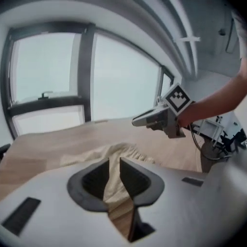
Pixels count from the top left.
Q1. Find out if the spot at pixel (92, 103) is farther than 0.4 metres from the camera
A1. yes

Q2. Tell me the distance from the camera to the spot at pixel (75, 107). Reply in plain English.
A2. It's 0.711 metres away.

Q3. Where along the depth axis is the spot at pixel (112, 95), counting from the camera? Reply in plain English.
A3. Estimated at 0.990 metres.

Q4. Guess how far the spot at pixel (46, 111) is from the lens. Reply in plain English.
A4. Roughly 0.508 metres.

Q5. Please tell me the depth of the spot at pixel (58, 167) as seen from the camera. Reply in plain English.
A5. Roughly 0.180 metres from the viewpoint.

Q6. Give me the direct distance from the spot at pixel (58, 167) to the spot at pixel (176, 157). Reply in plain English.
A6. Estimated: 0.528 metres.

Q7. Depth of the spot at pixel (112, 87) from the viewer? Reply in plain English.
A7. Roughly 0.940 metres.

